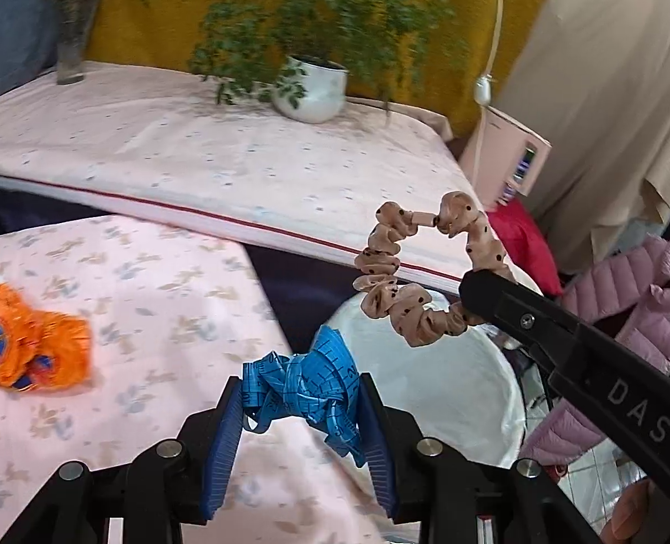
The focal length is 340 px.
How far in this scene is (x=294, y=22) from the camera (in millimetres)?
591

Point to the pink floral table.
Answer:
[19, 462]

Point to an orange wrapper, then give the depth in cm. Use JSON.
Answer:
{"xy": [25, 348], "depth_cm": 19.4}

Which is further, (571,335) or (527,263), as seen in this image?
(527,263)

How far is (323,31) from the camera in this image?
0.63 meters

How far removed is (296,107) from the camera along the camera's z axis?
66.5 centimetres

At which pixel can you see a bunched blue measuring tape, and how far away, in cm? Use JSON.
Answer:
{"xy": [308, 385], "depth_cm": 10.3}

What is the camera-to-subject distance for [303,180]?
0.50 metres

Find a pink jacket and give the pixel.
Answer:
(641, 317)

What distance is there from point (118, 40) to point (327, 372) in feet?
4.00

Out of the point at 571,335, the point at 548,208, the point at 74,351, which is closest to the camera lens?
the point at 571,335

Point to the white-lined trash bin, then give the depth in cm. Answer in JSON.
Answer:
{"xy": [453, 378], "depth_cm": 43.0}

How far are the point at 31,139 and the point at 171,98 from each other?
331 millimetres

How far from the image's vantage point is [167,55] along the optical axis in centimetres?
81.7

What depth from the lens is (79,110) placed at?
529 millimetres

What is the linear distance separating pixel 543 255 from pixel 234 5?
916 mm

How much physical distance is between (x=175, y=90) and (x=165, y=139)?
335 mm

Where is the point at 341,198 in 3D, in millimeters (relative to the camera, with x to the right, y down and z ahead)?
(10, -108, 493)

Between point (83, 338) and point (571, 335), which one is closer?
point (571, 335)

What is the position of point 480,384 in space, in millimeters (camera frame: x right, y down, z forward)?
(190, 140, 394)

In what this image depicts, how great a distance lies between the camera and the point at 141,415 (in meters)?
0.23

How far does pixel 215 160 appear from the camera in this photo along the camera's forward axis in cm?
48.0
